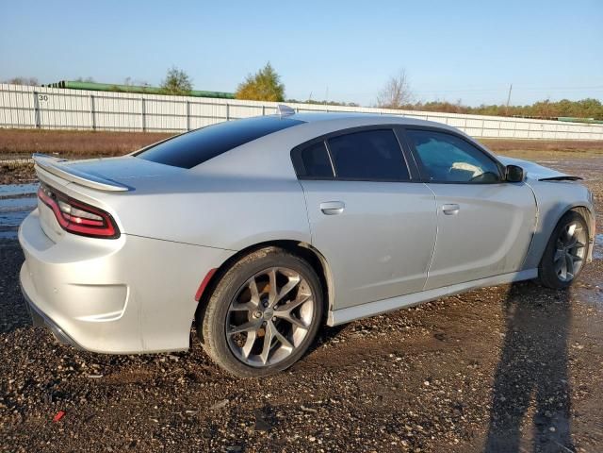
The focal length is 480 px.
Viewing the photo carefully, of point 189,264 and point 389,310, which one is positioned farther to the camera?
point 389,310

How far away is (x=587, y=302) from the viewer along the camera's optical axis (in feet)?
14.5

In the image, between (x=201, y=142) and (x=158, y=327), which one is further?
(x=201, y=142)

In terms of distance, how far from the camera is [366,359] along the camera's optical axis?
3234mm

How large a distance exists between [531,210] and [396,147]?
147 centimetres

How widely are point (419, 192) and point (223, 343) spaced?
5.58 ft

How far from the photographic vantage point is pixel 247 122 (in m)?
3.69

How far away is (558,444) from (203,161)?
2476 millimetres

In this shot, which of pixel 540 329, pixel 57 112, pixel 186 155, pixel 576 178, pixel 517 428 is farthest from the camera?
pixel 57 112

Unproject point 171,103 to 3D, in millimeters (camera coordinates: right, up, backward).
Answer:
(-9134, 8606, -33719)

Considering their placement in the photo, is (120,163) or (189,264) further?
(120,163)

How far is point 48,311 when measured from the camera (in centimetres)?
263

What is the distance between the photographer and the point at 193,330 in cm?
330

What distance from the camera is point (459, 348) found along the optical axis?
3451mm

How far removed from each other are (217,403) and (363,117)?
7.14 feet

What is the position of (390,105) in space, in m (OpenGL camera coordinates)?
(11.41, 15.52, -61.75)

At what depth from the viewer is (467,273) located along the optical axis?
379 centimetres

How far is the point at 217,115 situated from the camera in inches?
1389

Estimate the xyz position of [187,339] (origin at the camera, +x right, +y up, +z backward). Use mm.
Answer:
(-641, -630, -2695)

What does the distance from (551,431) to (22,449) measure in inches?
104

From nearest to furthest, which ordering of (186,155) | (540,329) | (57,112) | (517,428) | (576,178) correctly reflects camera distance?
(517,428), (186,155), (540,329), (576,178), (57,112)

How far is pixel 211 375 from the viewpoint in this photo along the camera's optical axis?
2977mm

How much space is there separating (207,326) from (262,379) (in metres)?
0.52
